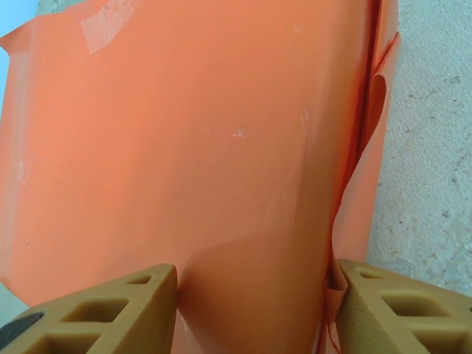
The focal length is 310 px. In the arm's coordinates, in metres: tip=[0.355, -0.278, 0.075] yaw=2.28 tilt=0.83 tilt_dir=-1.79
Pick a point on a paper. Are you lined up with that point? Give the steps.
Paper: pixel (199, 132)
Where the gripper would land if it went straight down: (252, 274)
Error right in the picture: about -0.010 m
Error up in the picture: about 0.043 m
Picture right, in the arm's axes = (cos(yaw), sin(yaw)) = (cos(2.28), sin(2.28)) = (-0.651, 0.759)
Picture up, in the arm's axes = (-sin(yaw), cos(yaw)) = (-0.759, -0.651)
Move = error right * picture right + error up * picture up = -0.010 * (-0.651, 0.759) + 0.043 * (-0.759, -0.651) = (-0.026, -0.036) m
Target = tip + move = (0.355, -0.278) + (-0.026, -0.036) = (0.329, -0.314) m
Distance to move = sqrt((-0.026)^2 + (-0.036)^2) = 0.044 m
Lined up (within 0.02 m)? 0.044 >= 0.02, so no
